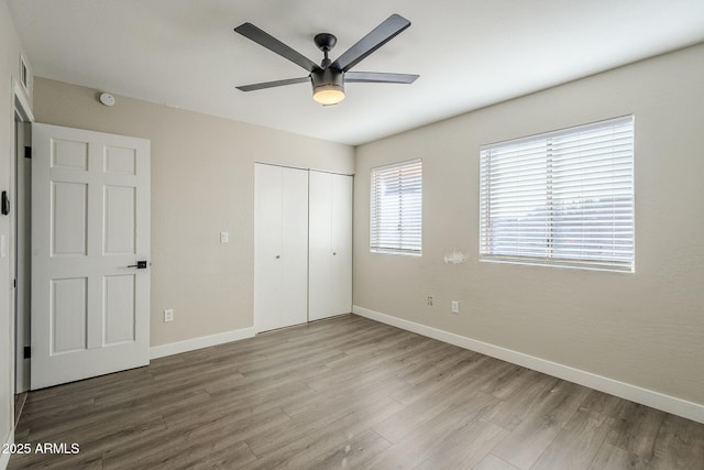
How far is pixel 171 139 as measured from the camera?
3.31 meters

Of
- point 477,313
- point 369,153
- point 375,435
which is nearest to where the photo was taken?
point 375,435

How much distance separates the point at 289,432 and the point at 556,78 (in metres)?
3.41

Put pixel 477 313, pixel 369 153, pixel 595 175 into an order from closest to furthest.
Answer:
pixel 595 175
pixel 477 313
pixel 369 153

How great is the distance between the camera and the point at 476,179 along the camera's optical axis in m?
3.43

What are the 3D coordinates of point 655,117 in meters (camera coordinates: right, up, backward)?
(2.23, 0.87, -2.36)

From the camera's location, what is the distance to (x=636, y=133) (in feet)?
7.98

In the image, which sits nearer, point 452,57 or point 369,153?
point 452,57

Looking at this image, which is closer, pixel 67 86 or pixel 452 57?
pixel 452 57

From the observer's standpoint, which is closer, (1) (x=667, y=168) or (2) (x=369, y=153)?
(1) (x=667, y=168)

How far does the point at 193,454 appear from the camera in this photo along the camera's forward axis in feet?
6.13

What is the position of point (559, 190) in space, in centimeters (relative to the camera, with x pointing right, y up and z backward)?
(184, 39, -285)

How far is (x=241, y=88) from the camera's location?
221 centimetres

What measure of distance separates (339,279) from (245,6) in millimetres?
3622

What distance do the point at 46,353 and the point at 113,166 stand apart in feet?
5.44

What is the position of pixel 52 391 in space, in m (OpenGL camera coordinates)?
(-2.43, -1.26, -2.60)

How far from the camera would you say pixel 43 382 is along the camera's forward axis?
2623 mm

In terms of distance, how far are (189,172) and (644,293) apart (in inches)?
166

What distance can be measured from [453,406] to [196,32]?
316 centimetres

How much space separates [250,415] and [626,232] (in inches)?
124

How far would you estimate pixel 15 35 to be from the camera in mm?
2062

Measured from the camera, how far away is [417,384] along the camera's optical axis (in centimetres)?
271

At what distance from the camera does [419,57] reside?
2.37m
